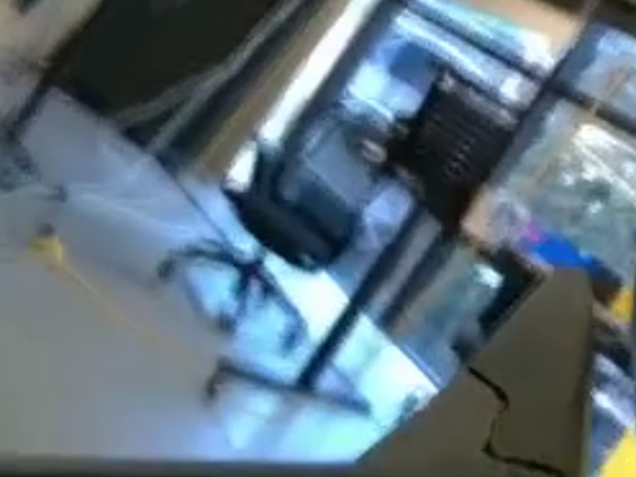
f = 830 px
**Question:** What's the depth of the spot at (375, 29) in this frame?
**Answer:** 447 centimeters

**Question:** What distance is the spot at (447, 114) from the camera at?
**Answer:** 302 centimeters

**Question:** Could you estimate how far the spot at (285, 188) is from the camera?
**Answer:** 366 centimeters

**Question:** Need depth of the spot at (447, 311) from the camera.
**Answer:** 363 centimeters

